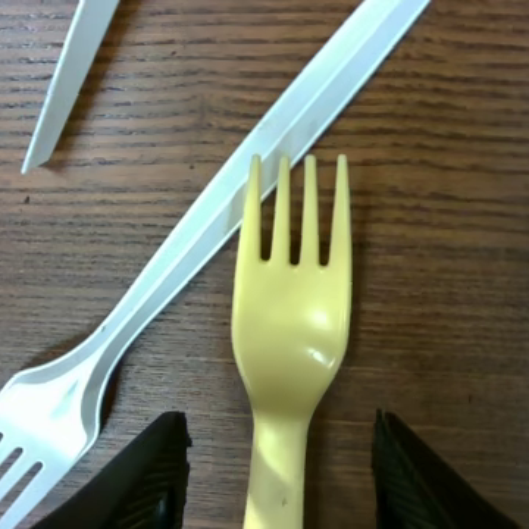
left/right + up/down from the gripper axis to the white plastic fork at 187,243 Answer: Left: 2 cm, up: 3 cm
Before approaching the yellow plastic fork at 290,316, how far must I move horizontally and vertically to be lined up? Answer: Right: 0 cm, up: 2 cm
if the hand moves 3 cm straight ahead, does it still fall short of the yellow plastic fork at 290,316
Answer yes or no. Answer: No
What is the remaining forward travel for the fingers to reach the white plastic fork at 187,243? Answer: About 3 cm
